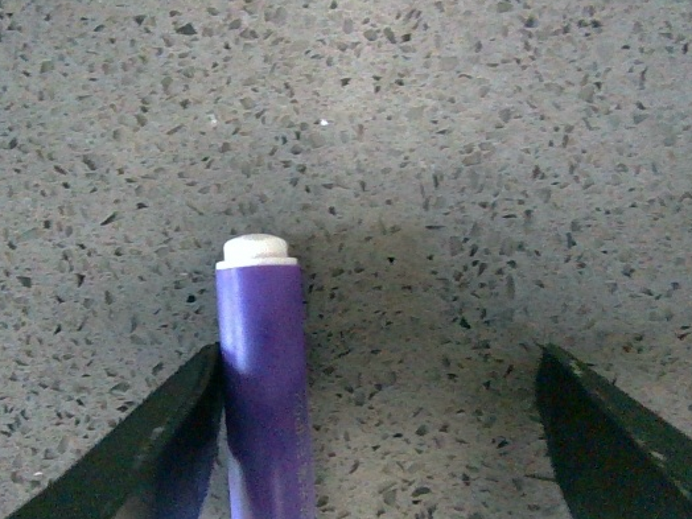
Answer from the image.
3D distance between the spot at [177, 344] and the spot at [205, 9]: 7.0 centimetres
distance from the spot at [609, 130] to the spot at [242, 333]: 8.3 centimetres
distance camera to the spot at [177, 344]: 10.3 centimetres
farther one between the spot at [134, 231] and the spot at [627, 450]: the spot at [134, 231]
